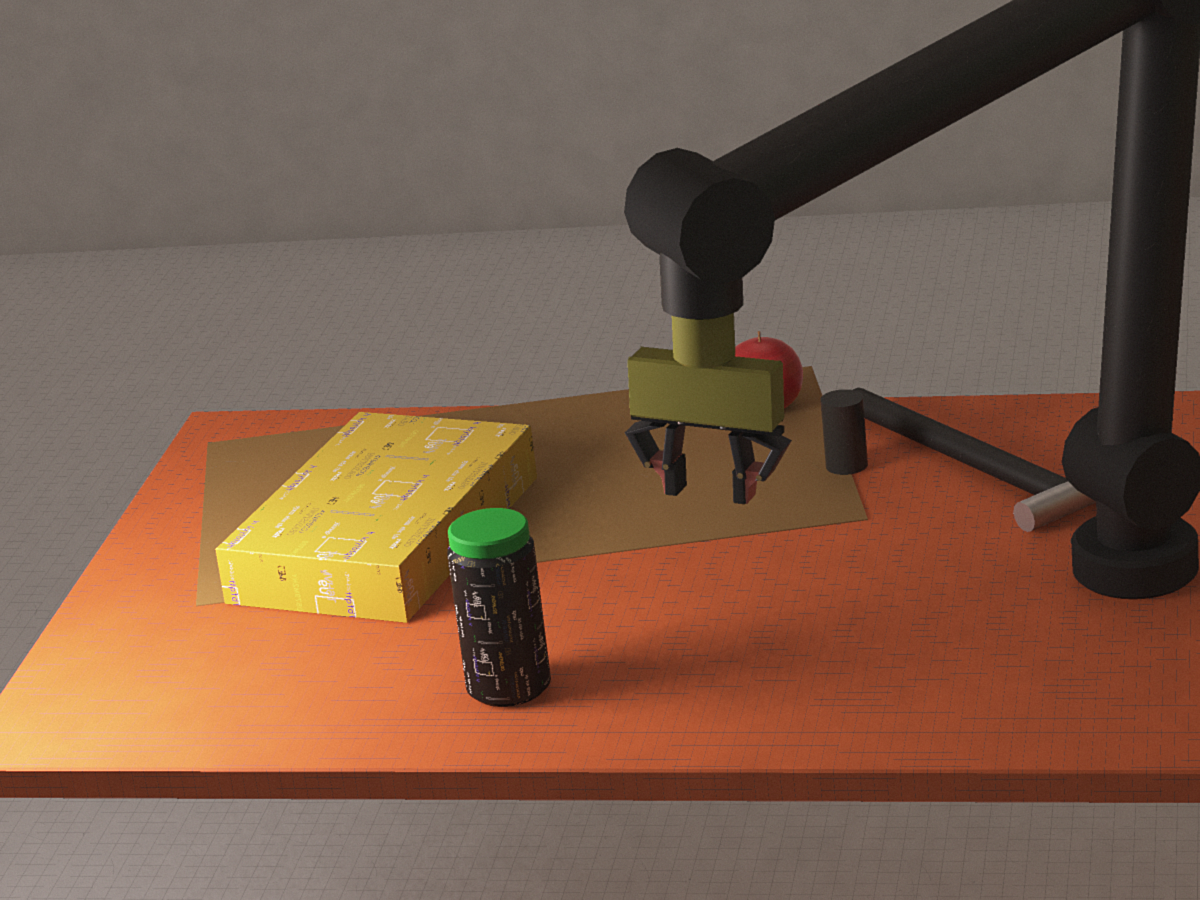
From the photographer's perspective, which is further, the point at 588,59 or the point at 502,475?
the point at 588,59

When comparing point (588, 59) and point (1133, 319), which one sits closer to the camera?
point (1133, 319)

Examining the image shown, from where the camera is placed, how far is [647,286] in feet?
16.597

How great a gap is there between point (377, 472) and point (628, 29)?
2449 mm

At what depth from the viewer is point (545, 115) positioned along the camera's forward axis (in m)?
5.250

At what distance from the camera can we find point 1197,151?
513.3 cm

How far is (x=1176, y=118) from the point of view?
8.064 ft

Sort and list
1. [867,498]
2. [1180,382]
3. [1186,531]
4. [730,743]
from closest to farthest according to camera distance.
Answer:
[730,743]
[1186,531]
[867,498]
[1180,382]

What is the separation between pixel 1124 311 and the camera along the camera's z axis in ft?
8.272

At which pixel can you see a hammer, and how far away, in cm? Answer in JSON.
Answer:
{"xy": [985, 459], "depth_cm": 281.5}

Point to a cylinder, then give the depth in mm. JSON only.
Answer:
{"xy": [844, 432], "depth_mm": 2840}

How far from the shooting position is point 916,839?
11.524ft

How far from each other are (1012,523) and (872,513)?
12.5cm

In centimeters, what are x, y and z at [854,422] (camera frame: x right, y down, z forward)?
(22.7, -2.5, 283.8)

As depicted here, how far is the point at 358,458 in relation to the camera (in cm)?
286.6

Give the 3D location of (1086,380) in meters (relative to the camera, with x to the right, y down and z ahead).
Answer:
(0.699, -0.100, 4.564)

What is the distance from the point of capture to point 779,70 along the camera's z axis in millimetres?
5164

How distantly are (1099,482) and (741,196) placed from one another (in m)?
0.467

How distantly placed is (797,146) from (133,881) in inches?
63.50
